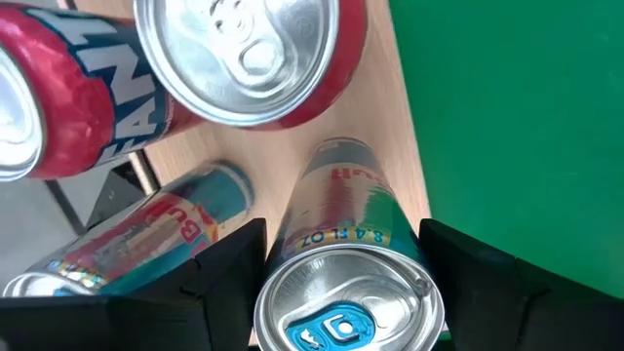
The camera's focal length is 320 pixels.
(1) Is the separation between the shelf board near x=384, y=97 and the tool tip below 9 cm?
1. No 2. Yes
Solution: 1.
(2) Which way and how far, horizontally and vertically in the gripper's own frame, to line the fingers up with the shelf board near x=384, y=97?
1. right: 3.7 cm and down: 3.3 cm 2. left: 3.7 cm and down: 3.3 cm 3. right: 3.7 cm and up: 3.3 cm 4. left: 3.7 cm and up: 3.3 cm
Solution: 3.
